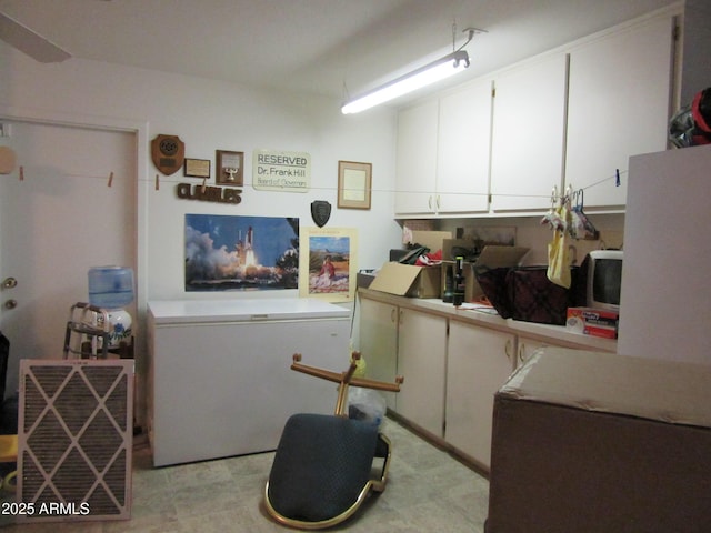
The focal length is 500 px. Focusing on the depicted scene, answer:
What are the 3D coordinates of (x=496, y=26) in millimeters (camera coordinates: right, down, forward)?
(683, -1170, 2445)

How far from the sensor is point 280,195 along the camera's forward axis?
3719 mm

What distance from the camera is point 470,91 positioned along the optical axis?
3.26 metres

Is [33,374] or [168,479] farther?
[168,479]

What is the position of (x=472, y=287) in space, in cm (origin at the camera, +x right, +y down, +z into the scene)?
(73, 13, 313)

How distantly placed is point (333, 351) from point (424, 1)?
6.59 ft

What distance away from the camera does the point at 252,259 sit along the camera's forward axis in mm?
3656

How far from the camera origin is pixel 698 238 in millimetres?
1618

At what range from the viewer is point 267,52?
2916 mm

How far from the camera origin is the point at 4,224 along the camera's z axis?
303 cm

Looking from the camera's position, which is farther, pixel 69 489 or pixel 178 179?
pixel 178 179

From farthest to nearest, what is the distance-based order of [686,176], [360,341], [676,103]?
[360,341], [676,103], [686,176]

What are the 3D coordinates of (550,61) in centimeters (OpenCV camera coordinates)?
(105, -110, 271)

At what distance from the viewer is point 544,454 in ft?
1.84

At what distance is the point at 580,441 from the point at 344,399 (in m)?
2.21

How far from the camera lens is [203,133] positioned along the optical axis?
3469 millimetres

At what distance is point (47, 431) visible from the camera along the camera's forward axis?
2.29 m

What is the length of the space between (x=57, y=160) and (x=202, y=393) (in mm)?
1726

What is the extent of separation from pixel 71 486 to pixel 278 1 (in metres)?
2.38

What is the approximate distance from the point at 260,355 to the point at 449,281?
1.25 metres

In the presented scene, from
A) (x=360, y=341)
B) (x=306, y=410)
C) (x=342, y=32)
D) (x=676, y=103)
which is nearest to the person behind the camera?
(x=676, y=103)

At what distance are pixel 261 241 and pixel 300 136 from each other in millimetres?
847

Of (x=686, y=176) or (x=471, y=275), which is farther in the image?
(x=471, y=275)
